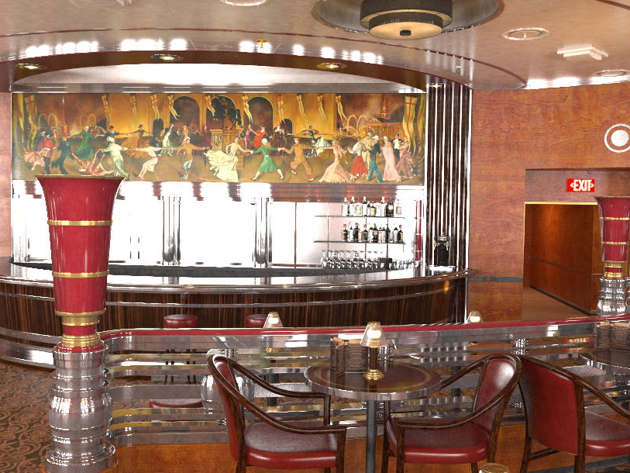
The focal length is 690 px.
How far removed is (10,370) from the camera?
25.3ft

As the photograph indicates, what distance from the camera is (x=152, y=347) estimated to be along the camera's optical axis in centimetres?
341

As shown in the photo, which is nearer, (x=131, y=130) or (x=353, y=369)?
(x=353, y=369)

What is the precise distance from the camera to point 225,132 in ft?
33.6

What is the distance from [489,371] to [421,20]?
339cm

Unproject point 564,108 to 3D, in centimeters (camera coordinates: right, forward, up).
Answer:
(340, 939, 174)

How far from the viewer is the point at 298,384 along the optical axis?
3.56 m

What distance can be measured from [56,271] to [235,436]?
3.49 ft

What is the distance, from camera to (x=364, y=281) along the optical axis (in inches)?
308

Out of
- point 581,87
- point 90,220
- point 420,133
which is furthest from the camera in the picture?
point 420,133

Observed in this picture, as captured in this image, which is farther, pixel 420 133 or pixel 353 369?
pixel 420 133

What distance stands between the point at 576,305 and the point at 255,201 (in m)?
6.62

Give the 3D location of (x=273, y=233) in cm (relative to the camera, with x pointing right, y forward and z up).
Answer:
(-64, 1046, 5)

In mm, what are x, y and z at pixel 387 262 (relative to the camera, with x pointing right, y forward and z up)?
(1043, 9970, -376)

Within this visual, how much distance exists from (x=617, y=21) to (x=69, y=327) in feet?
18.1

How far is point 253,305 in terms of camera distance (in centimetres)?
749

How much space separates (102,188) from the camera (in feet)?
9.75

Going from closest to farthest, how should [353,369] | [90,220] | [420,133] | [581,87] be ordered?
[90,220], [353,369], [581,87], [420,133]

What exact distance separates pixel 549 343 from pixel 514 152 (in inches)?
243

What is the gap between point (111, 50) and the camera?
747 cm

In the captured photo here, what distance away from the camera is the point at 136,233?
10.6 meters

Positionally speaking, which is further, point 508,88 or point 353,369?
point 508,88

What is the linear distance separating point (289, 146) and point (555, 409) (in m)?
7.47
